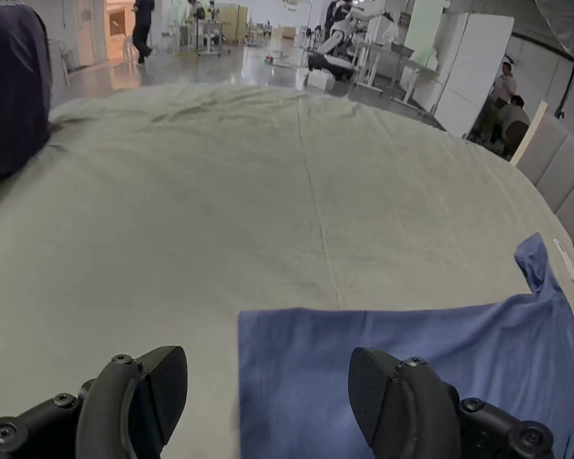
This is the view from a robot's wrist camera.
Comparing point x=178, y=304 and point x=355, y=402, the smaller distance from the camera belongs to point x=355, y=402.
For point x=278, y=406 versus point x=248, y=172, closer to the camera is point x=278, y=406.
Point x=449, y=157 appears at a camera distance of 509 mm.
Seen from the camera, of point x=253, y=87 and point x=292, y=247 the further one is point x=253, y=87.
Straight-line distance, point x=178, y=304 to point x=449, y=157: 665 mm.
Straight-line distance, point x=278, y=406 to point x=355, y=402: 58 mm.
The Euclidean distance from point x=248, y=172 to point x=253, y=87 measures 442 mm.
